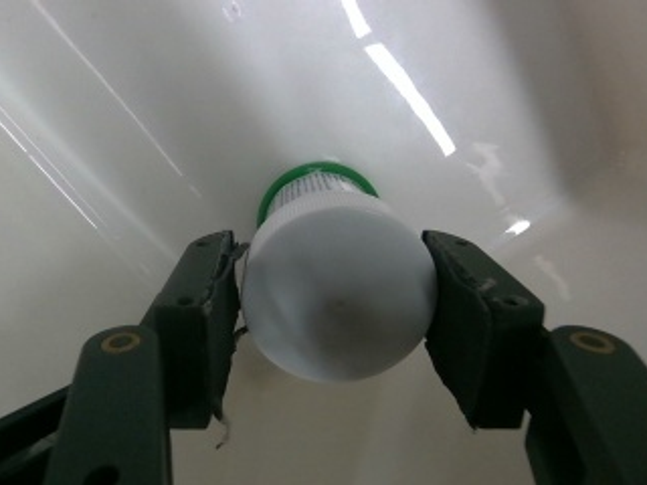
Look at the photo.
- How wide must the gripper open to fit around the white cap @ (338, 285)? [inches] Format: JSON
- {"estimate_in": 1.5}
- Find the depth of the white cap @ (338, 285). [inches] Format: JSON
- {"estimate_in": 3.4}
